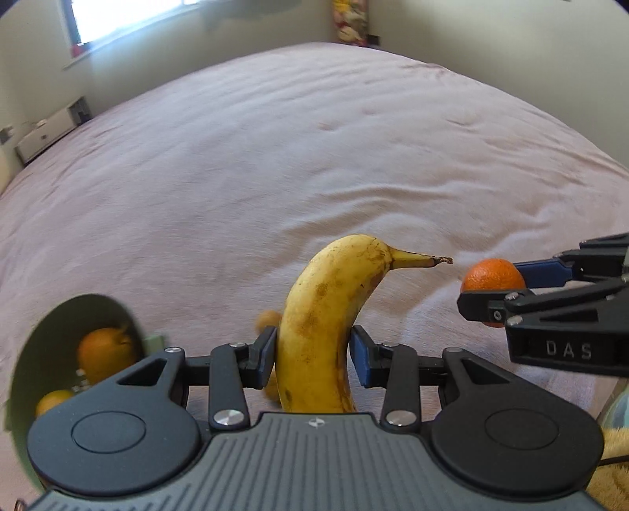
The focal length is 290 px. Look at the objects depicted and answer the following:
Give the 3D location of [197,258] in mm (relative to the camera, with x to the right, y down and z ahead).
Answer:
(-139, -5, 326)

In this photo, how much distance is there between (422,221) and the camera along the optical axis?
12.72 inches

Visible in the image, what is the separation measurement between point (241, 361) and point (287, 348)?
33mm

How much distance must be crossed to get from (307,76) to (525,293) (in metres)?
0.876

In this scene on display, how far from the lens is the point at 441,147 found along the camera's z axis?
0.424 metres

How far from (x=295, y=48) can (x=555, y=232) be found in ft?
4.727

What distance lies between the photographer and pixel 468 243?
296mm

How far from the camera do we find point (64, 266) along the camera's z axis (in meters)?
0.352

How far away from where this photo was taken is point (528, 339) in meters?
0.092

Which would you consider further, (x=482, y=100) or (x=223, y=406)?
(x=482, y=100)

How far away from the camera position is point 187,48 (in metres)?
1.524

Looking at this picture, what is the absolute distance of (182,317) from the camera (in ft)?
0.909

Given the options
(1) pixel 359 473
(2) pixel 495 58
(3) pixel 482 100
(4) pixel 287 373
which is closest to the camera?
(1) pixel 359 473

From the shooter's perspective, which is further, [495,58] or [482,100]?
[495,58]

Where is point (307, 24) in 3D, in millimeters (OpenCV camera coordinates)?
(-68, -1906, 1767)

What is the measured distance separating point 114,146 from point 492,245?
3.005ft

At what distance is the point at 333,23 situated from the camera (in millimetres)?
1839

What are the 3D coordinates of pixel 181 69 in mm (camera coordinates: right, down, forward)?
(-971, -1389, 1607)

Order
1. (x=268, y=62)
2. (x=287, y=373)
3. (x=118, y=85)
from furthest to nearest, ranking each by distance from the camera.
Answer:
(x=118, y=85), (x=268, y=62), (x=287, y=373)

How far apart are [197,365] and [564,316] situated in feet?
0.466

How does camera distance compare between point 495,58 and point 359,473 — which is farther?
point 495,58

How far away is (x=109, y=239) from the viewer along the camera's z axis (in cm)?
37.6

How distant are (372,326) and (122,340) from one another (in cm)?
22.5
